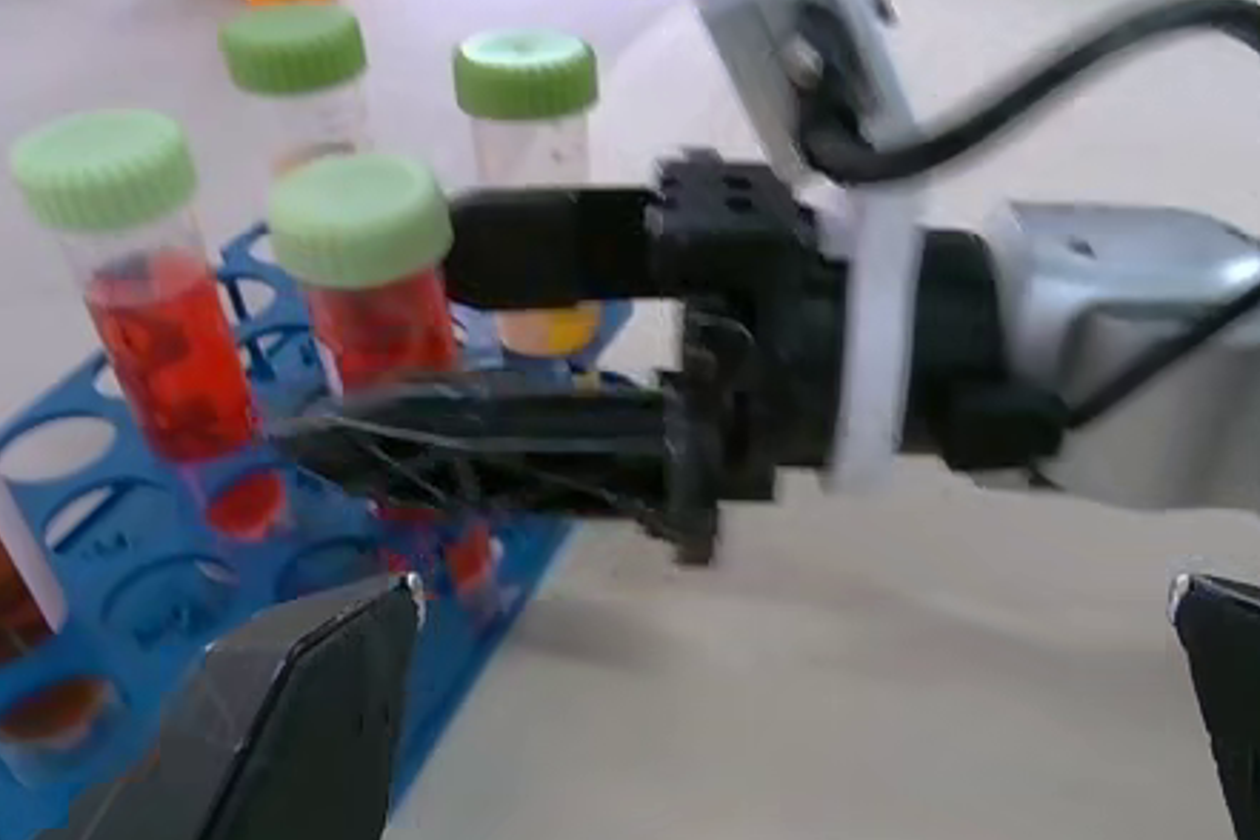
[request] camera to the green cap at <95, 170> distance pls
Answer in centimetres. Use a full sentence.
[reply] In camera coordinates, the green cap at <95, 170> has a depth of 22.4 centimetres.
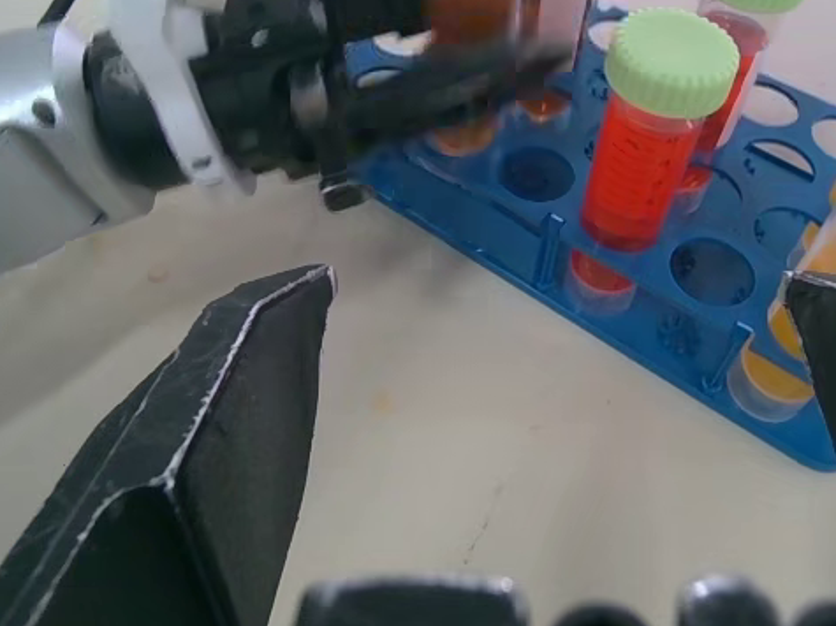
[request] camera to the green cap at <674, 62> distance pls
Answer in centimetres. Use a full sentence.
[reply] In camera coordinates, the green cap at <674, 62> has a depth of 18.2 centimetres.
